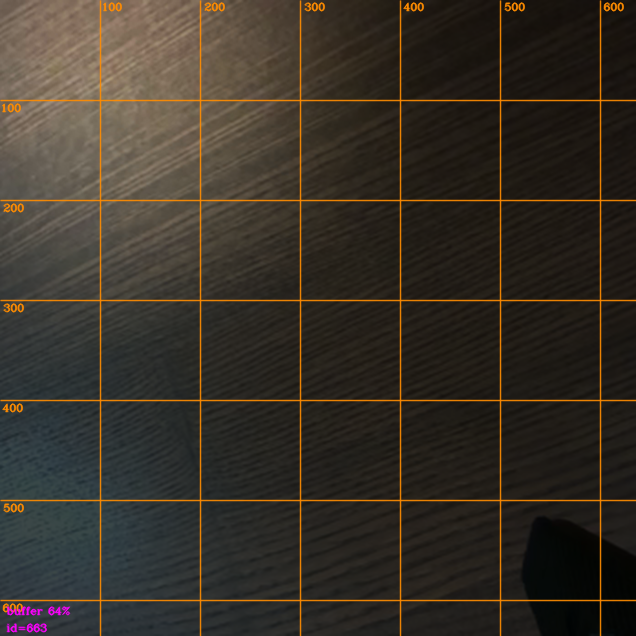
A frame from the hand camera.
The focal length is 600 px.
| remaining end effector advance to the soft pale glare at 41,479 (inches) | 3.9 |
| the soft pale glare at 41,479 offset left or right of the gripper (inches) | left: 3.1 |
